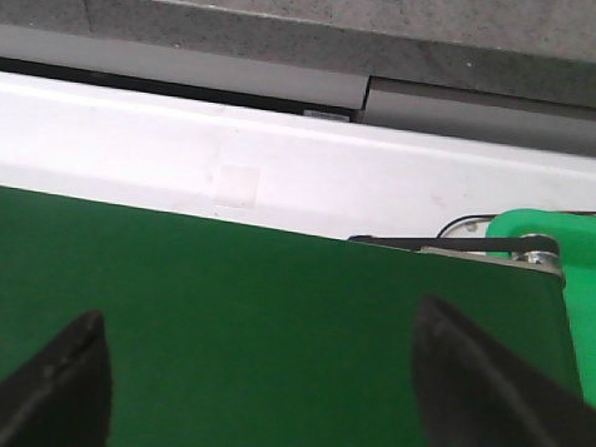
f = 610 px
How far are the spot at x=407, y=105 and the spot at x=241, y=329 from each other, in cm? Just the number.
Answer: 27.0
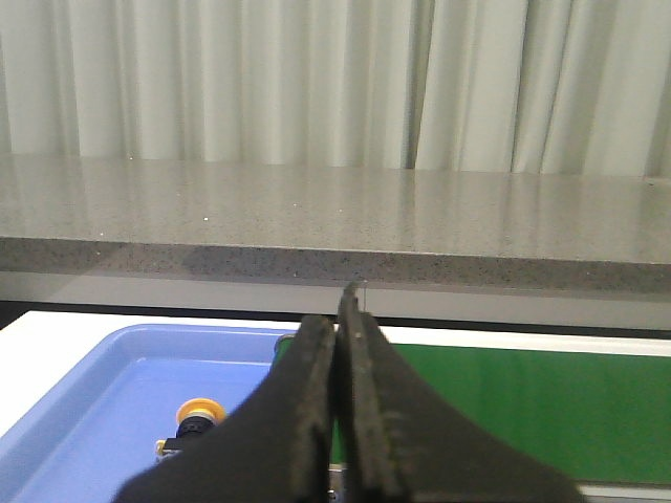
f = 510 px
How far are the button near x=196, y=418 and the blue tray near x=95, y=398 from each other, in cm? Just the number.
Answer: 13.2
